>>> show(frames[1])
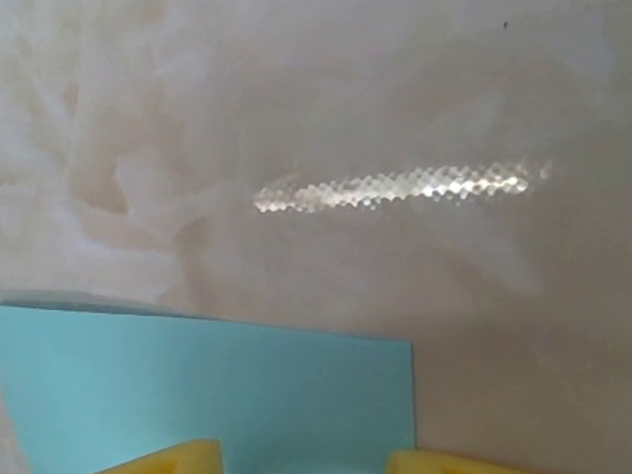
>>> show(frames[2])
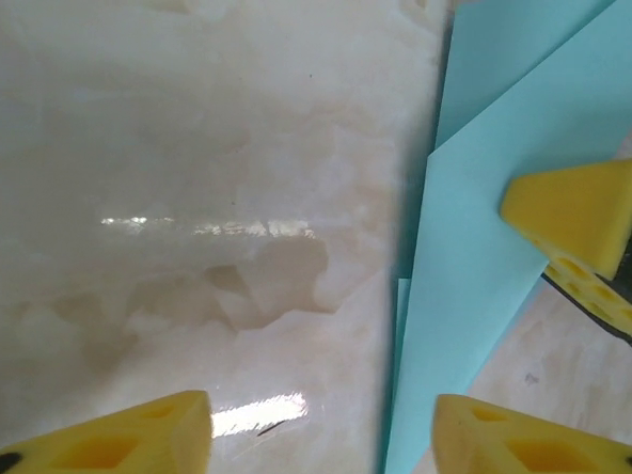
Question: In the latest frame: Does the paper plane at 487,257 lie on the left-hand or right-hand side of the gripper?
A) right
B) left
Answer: A

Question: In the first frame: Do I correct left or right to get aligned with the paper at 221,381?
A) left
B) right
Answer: A

